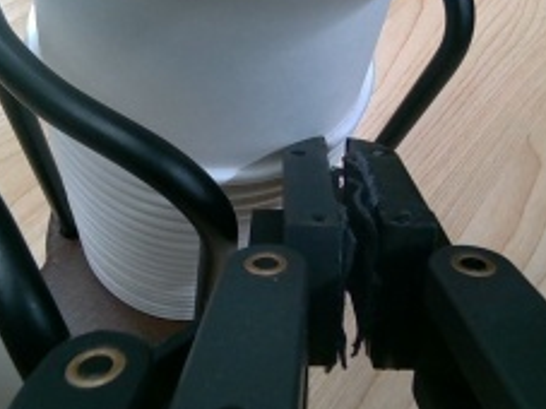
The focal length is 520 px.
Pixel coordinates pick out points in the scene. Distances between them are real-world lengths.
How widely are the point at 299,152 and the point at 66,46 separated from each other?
4.4 centimetres

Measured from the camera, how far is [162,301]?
163 mm

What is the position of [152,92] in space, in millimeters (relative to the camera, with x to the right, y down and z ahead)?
(-20, -19, 87)

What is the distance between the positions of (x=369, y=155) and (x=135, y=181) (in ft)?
0.144

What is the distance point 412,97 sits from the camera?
0.428 ft

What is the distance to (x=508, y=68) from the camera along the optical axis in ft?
0.954

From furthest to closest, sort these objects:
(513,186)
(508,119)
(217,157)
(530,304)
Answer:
(508,119)
(513,186)
(217,157)
(530,304)

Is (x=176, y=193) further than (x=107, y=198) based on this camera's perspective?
No

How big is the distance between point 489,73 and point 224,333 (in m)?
0.275

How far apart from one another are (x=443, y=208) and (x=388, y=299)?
0.168 meters

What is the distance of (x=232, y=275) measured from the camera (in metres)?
0.069

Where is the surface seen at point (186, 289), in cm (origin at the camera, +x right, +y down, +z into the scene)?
(-2.5, 2.5, 15.2)

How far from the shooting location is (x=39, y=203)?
19.9 cm

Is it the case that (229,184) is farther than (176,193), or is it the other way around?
(229,184)

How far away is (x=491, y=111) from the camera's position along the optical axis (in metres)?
0.272

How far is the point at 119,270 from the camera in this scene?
0.154 metres

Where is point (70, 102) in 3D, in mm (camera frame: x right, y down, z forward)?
(-29, -15, 74)

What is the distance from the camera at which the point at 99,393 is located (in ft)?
0.175

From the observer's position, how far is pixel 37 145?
0.138m

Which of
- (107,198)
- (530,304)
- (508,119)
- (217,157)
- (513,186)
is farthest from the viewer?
(508,119)

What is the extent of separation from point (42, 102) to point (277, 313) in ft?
0.148

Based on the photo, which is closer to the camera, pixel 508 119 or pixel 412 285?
pixel 412 285

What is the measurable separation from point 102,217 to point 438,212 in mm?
158
